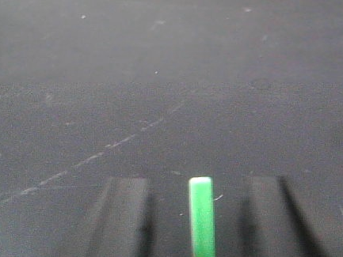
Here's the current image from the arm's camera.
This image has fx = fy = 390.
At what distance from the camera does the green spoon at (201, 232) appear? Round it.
The depth is 12 centimetres.
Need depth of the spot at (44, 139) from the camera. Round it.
Roughly 25 centimetres.
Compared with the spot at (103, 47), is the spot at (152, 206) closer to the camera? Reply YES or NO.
YES
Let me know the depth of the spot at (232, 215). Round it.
Looks like 20 centimetres.
